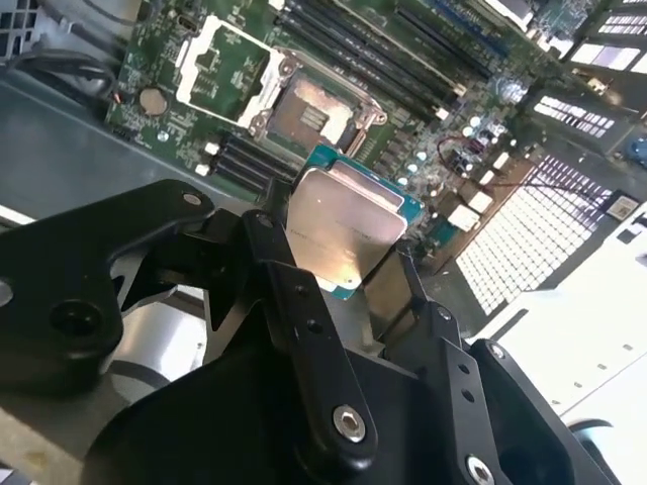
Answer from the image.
Q: Pick the farther one: the cpu @ [339, 217] or the surface at [35, 236].
A: cpu @ [339, 217]
Q: depth of the surface at [289, 187]
(in cm) Leave out the unit.
A: 14.0
Q: Estimate how far the surface at [272, 286] lies from the cpu @ [339, 217] in the physical scene. (in cm) Leave out the unit.
A: 6.0
Q: what is distance of the surface at [360, 380] to the camera
(in cm) Leave out the unit.
A: 8.0
Q: The surface at [30, 108] — depth, in cm? Leave out the unit.
A: 29.3
